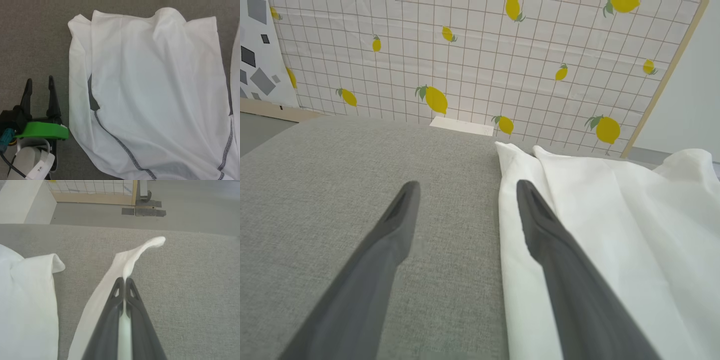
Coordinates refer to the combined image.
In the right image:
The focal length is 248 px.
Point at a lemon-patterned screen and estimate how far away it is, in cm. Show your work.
Pixel: (464, 60)
Edges: (296, 78), (667, 78)
Span in pixels = 667 − 296 = 371 px
Actual span ≈ 120.8 cm
Depth = focal length × actual span ÷ span in pixels = 248 × 120.8 ÷ 371 = 80.8 cm
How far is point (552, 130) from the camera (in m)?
0.83
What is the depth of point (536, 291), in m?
0.16
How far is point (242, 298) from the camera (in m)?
0.15
